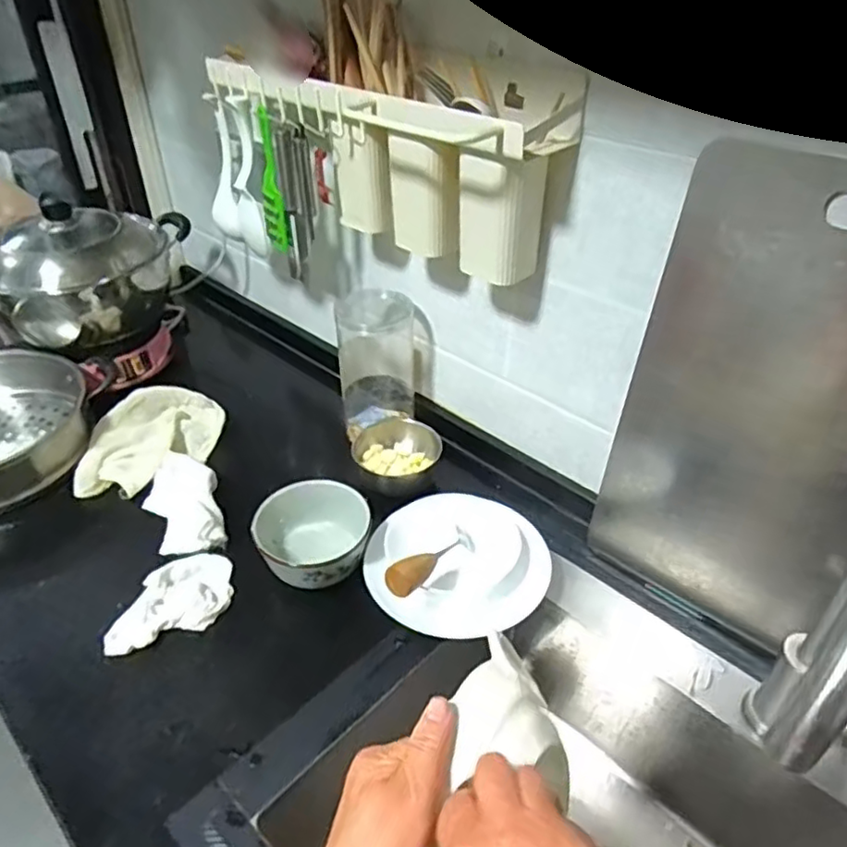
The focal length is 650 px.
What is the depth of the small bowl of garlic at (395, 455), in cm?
81.0
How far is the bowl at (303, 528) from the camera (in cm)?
70.9
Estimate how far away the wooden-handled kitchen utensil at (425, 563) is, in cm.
66.3
